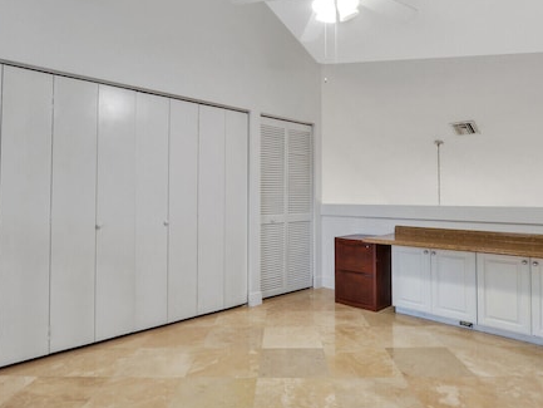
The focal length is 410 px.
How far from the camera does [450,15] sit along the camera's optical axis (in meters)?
3.67

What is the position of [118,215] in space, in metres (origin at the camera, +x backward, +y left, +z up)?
(-3.50, 1.30, -0.09)

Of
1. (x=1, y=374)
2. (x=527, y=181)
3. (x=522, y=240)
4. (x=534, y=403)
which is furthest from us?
(x=527, y=181)

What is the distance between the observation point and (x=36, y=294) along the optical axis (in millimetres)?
3087

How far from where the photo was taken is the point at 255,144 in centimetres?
453

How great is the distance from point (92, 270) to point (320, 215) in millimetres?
2950

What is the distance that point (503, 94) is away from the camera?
13.1 feet

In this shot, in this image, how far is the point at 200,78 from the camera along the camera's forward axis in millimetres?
3975

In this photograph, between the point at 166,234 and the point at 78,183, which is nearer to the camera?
the point at 78,183

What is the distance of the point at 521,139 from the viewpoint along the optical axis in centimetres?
412

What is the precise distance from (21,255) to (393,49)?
13.0ft

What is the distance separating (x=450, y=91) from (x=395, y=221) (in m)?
1.57

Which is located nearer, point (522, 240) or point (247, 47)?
point (522, 240)

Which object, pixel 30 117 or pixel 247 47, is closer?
pixel 30 117

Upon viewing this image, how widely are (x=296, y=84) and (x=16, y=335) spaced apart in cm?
380

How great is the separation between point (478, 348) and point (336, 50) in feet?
11.1

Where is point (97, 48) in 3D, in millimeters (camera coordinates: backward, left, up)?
(-3263, 1418, 1268)

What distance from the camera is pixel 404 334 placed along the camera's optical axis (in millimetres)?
3651

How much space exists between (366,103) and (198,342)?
131 inches

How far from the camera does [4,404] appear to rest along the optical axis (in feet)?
8.23

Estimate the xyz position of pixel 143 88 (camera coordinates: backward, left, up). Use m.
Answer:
(-3.59, 1.14, 1.03)

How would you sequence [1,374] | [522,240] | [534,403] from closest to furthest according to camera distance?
1. [534,403]
2. [1,374]
3. [522,240]

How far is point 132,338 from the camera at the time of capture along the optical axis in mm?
3594
